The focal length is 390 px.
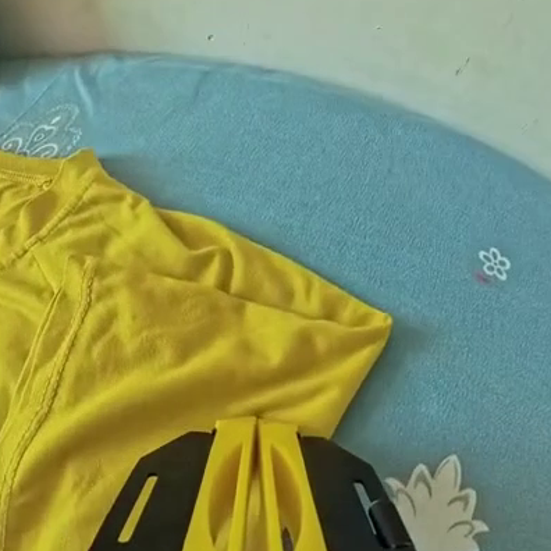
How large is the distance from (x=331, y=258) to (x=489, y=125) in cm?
23.1

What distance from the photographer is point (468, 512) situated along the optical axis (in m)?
0.157

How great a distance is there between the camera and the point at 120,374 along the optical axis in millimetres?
187

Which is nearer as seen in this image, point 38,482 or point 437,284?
point 38,482

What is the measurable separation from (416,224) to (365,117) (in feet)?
0.398

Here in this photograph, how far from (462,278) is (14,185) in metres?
0.339

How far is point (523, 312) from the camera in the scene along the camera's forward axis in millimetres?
224

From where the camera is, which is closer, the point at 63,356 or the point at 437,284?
the point at 63,356

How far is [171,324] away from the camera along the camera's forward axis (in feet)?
0.662

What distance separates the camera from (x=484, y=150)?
1.026ft

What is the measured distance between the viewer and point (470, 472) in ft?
0.555

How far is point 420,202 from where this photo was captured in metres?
0.269

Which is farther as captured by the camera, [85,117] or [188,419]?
[85,117]

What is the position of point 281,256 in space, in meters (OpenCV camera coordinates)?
(0.004, -0.011, 0.234)

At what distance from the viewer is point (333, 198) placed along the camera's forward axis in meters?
0.268

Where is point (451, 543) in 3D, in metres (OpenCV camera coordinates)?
(0.092, 0.123, 0.149)

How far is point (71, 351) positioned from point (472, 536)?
0.237 m

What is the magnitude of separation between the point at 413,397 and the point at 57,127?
38.0cm

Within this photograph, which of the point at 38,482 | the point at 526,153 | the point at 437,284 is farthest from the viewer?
the point at 526,153

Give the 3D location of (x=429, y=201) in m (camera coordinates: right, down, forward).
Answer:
(0.105, -0.057, 0.271)

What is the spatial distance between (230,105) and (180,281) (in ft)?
0.645

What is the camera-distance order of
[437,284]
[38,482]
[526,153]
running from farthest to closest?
[526,153], [437,284], [38,482]

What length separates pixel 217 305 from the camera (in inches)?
8.22
